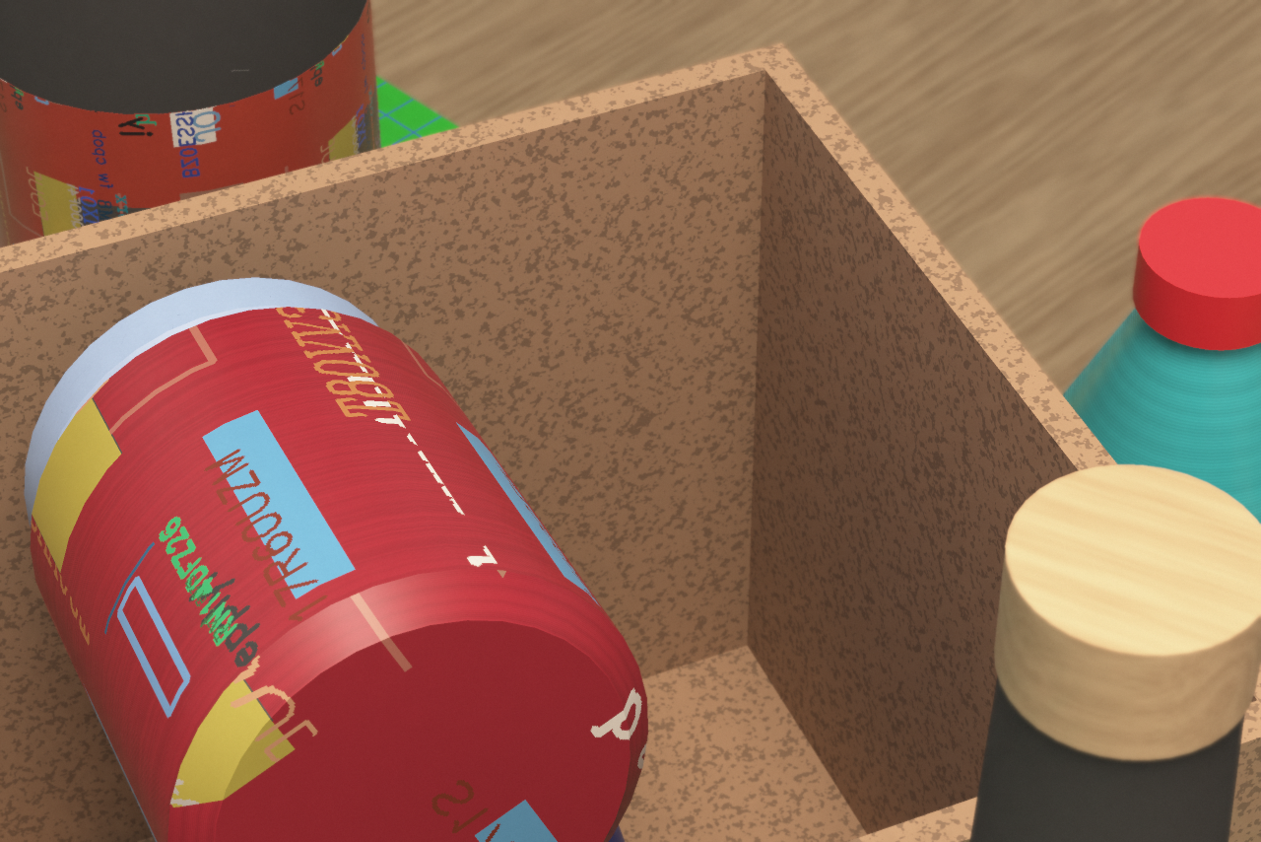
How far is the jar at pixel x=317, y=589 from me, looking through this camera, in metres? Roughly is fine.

0.52

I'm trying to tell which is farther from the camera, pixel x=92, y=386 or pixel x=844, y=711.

pixel x=844, y=711

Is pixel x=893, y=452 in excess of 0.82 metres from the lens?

No

